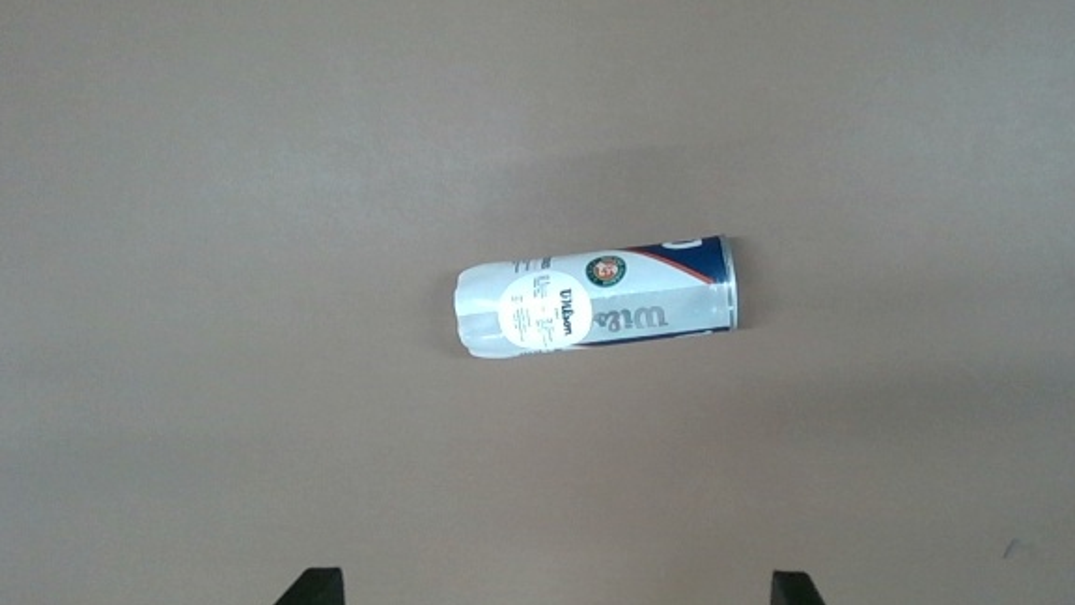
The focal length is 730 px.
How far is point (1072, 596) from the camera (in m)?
0.64
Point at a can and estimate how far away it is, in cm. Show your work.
Position in the image: (616, 295)
Endpoints: (458, 315), (734, 282)
Apparent size = sqrt((734 - 458)**2 + (315 - 282)**2) = 278 px
True size ~ 20.8 cm
Distance = focal length * true size / apparent size = 730 * 20.8 / 278 = 54.6 cm
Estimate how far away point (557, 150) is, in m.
0.58
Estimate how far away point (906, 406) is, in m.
0.61
